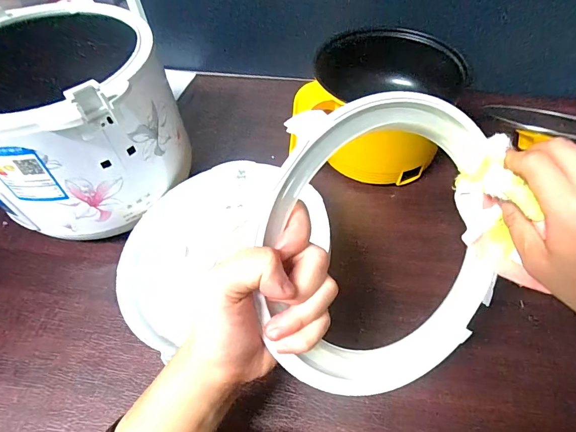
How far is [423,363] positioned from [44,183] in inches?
13.95

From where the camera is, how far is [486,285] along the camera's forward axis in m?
0.28

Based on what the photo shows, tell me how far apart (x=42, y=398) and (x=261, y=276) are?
284mm

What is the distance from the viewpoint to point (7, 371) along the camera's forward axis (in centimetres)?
35.8

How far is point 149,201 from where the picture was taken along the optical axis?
15.88 inches

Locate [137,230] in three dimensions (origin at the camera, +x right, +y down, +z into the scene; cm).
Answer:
(-15.7, 1.6, 39.5)

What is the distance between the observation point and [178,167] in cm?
42.4

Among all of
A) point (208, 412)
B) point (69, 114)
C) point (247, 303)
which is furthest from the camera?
point (69, 114)

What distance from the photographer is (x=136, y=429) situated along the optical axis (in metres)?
0.22

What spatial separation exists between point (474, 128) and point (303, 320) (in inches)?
6.93

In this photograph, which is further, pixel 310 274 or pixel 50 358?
pixel 50 358

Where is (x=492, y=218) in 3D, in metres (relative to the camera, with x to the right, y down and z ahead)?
(0.152, 0.002, 0.264)

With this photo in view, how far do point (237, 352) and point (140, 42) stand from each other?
0.999ft

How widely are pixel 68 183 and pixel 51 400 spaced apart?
7.60 inches

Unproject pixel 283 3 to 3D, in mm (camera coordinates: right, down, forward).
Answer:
(-7, -373, 648)

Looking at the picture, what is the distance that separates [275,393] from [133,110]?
0.917 ft

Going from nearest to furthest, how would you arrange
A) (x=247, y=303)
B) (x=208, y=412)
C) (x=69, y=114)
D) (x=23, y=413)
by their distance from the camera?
(x=247, y=303), (x=208, y=412), (x=69, y=114), (x=23, y=413)

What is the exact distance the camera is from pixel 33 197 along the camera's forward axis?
34.2 centimetres

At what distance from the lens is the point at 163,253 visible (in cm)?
40.6

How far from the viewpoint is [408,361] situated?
272 mm

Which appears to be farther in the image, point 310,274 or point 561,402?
point 561,402

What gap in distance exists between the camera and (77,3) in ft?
1.37

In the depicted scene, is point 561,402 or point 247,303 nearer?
point 247,303
